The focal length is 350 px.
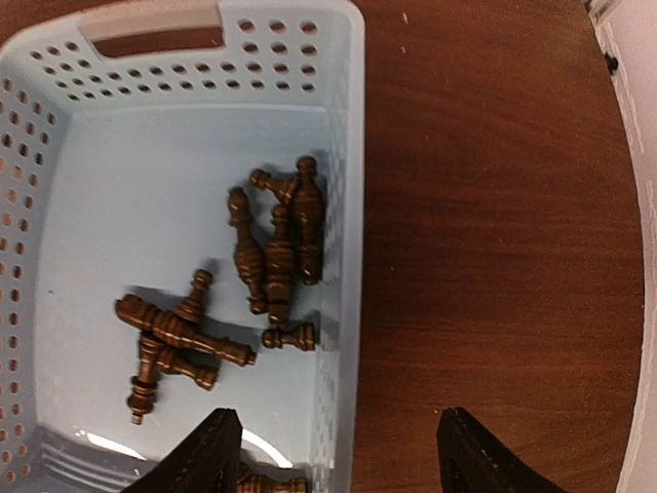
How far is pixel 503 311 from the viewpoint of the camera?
196 mm

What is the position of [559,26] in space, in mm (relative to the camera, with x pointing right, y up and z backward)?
(224, 215, -247)

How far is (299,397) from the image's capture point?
0.18 metres

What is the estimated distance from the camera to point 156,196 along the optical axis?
188 millimetres

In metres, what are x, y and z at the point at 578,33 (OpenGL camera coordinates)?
(0.250, 0.214, -0.249)

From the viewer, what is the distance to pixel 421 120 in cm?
21.2

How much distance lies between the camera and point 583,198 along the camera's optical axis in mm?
214

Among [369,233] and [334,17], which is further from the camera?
[369,233]

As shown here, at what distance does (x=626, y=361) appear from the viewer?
0.646 ft

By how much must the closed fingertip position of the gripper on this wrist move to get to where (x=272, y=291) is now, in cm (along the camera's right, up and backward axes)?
(-3.2, 3.1, -8.1)

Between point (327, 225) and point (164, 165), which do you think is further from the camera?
point (164, 165)

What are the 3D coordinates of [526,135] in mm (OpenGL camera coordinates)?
(139, 79, -218)

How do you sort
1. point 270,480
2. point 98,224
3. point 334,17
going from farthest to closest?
1. point 98,224
2. point 270,480
3. point 334,17

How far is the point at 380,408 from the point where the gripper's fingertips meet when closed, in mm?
101

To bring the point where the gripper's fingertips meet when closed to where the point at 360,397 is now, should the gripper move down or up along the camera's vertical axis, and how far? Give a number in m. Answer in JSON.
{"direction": "down", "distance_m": 0.032}

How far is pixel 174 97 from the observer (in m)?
0.19

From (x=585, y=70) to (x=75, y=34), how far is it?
0.39 meters

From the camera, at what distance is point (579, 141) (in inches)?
8.77

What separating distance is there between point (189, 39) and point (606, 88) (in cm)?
34.9

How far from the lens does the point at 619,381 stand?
194 mm

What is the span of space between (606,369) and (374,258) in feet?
0.66

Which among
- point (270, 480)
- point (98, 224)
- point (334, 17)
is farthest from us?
point (98, 224)

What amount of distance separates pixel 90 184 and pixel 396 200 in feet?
0.64

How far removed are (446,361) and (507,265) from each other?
0.07 m

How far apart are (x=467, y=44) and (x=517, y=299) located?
193mm

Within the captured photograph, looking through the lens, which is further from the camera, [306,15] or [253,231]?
[253,231]

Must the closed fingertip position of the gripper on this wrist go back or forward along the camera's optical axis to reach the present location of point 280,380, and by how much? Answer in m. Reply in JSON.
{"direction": "forward", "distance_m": 0.085}
